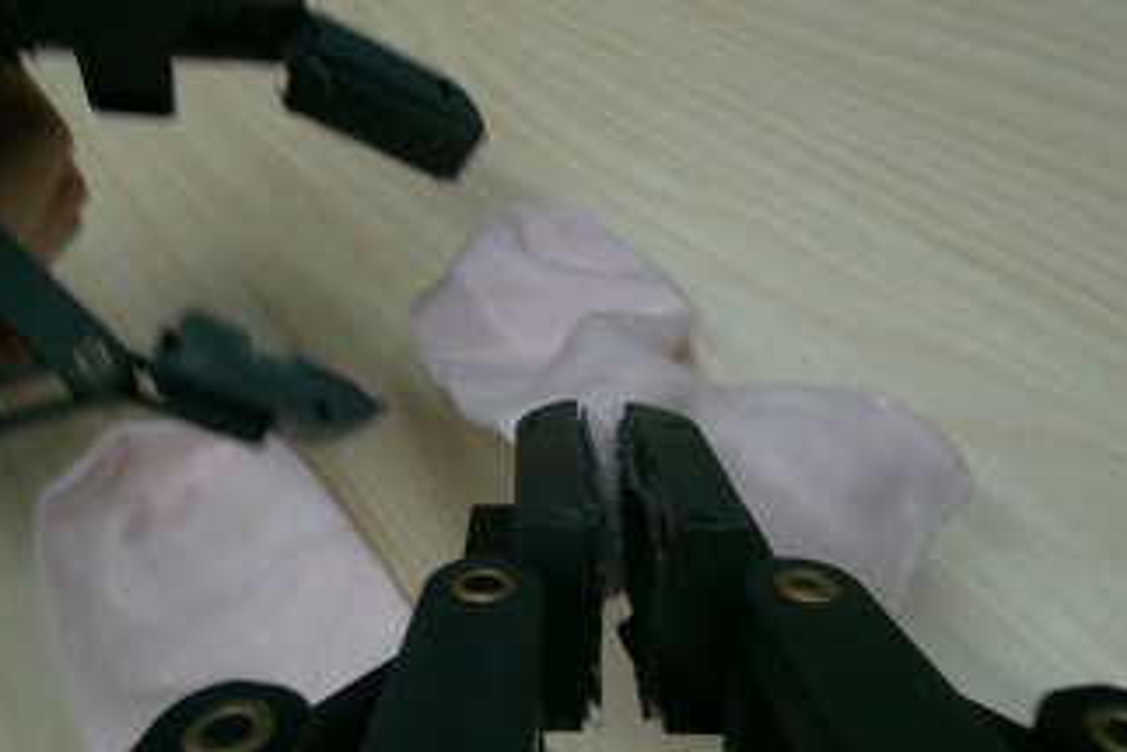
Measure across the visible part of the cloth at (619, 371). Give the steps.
Real size ≈ 12.3 cm
Edge pixels: (449, 270), (923, 554)
Size in the image = √((923 − 449)² + (554 − 270)²) = 553 px
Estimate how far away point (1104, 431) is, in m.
0.171
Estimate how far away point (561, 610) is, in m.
0.076
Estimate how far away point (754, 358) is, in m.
0.199
